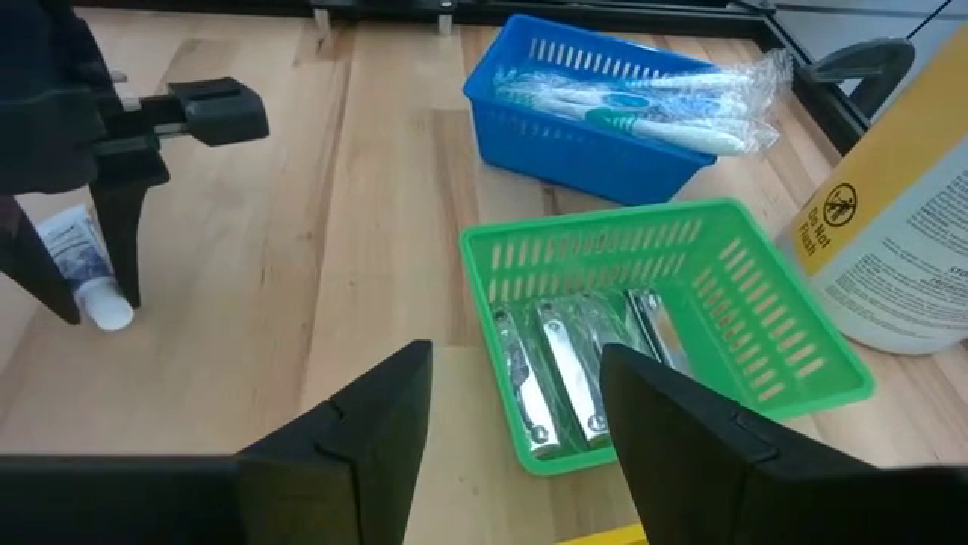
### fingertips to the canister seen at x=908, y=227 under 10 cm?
Nope.

